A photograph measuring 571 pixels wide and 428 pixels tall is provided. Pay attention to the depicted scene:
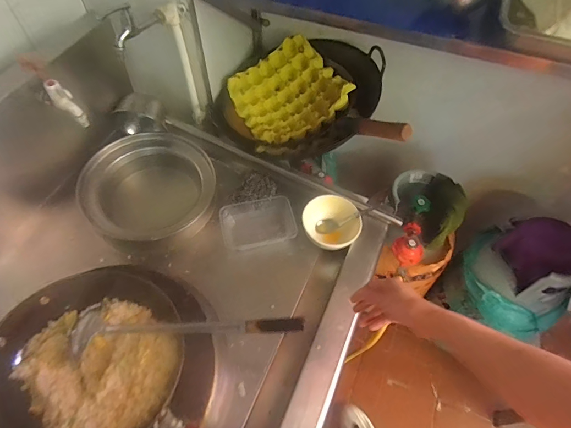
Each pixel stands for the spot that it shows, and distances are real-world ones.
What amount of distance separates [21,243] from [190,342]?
1.575 feet

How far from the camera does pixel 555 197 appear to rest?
4.264 ft

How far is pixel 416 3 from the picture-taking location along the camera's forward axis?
27.92 inches

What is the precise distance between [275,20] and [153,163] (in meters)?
0.55

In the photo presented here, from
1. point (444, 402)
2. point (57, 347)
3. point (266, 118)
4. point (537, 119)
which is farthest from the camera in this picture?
point (444, 402)

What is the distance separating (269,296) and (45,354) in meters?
0.44

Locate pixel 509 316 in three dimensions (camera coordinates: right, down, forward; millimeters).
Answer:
(610, 278, 1007)

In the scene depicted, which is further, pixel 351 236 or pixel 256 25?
pixel 256 25

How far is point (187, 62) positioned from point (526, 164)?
1.18 meters

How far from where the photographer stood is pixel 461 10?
0.66 meters

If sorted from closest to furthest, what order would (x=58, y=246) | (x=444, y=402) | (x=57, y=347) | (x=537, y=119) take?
(x=57, y=347) < (x=58, y=246) < (x=537, y=119) < (x=444, y=402)

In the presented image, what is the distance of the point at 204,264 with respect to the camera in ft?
2.81

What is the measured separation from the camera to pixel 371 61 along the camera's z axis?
3.061ft

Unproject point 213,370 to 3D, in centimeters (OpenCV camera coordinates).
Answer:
(-13.3, 29.0, 68.7)

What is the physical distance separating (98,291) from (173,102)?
28.31 inches

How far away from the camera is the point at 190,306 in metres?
0.71

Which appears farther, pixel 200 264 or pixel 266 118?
pixel 266 118

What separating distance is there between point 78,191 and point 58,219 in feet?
0.29

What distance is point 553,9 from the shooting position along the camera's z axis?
0.59 metres

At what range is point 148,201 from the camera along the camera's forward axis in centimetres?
91.6

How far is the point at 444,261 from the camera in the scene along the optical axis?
1.08 metres

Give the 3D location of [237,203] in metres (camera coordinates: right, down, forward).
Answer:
(-0.114, -0.026, 0.889)

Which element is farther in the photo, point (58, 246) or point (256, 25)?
point (256, 25)
